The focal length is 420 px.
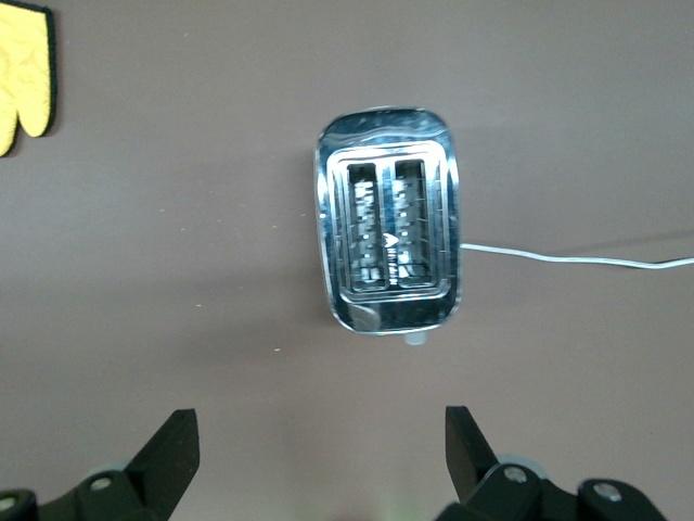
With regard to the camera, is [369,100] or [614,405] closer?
[369,100]

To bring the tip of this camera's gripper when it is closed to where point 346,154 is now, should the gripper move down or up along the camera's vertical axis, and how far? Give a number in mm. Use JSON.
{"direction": "up", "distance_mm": 175}

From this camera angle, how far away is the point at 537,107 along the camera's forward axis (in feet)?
2.000

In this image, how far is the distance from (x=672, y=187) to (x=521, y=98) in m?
0.264

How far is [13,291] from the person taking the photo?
0.672 m

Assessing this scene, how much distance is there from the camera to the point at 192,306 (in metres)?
0.667

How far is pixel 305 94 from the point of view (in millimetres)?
618

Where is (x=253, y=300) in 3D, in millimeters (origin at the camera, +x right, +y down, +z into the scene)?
(-152, 60, 663)

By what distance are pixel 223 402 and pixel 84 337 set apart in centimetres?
25.1

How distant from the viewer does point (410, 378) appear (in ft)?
2.209

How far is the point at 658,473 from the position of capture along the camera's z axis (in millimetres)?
682

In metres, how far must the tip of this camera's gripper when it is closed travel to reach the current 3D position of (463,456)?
0.059

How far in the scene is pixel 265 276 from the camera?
0.658 meters

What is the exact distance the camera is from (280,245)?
65.0 cm

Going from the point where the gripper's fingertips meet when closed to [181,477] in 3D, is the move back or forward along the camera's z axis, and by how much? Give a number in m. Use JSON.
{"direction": "back", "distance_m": 0.031}

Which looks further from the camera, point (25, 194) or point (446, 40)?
point (25, 194)

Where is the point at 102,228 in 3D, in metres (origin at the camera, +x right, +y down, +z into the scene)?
(-0.388, -0.053, 0.654)

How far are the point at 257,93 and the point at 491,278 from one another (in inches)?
17.73

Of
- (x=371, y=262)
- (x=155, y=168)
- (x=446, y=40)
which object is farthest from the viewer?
(x=155, y=168)

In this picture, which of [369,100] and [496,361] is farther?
[496,361]

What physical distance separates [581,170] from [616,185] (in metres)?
0.057

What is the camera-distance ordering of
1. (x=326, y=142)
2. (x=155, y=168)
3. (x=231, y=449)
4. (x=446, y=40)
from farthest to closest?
(x=231, y=449) > (x=155, y=168) > (x=446, y=40) > (x=326, y=142)

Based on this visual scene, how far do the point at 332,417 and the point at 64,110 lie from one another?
0.635 m

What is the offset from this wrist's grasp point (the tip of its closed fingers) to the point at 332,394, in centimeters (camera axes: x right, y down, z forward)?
(-1.7, 15.5, 51.7)

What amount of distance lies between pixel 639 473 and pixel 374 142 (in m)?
0.694

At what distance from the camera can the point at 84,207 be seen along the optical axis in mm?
650

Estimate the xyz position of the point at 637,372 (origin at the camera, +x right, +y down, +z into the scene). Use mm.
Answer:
(456, 176, 660)
